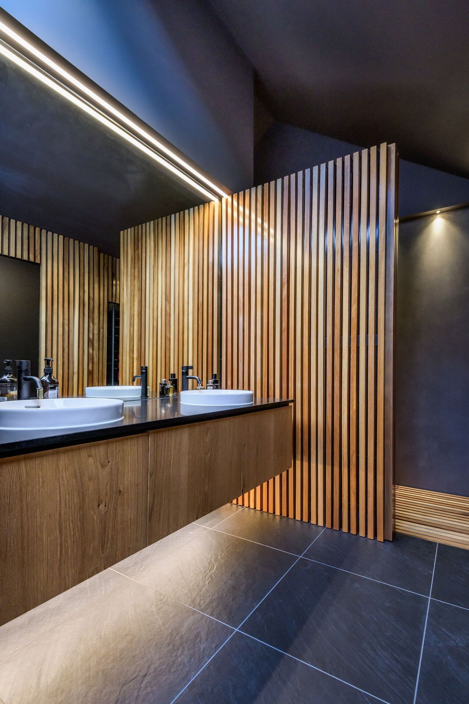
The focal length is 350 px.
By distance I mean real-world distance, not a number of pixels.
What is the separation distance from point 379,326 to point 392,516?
1.28 m

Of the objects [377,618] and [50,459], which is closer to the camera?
[50,459]

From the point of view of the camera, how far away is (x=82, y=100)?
6.63ft

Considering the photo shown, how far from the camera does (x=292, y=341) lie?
2.77 meters

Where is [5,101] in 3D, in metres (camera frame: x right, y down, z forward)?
(-1.09, -1.19, 1.67)

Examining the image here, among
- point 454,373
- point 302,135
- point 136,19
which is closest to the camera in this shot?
point 136,19

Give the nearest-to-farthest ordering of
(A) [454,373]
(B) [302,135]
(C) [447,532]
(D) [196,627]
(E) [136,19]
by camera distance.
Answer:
(D) [196,627] → (E) [136,19] → (C) [447,532] → (A) [454,373] → (B) [302,135]

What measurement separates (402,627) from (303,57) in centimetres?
366

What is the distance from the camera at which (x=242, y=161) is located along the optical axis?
313 centimetres

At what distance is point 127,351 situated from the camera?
224 cm

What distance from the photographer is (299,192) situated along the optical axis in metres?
2.75

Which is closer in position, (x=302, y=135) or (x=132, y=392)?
(x=132, y=392)

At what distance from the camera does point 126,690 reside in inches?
48.7

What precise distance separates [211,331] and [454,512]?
2.45 metres

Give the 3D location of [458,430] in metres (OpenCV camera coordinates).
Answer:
(2.02, 0.71, 3.18)

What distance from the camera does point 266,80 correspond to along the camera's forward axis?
10.6 feet

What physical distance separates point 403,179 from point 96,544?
152 inches

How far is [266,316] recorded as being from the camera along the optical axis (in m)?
2.88

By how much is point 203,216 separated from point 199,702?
3079 mm

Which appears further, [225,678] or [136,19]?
[136,19]

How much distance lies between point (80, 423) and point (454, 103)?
3.21m

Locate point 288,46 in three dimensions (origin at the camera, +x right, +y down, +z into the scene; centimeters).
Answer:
(41, -232, 268)

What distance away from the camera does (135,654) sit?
1389 mm
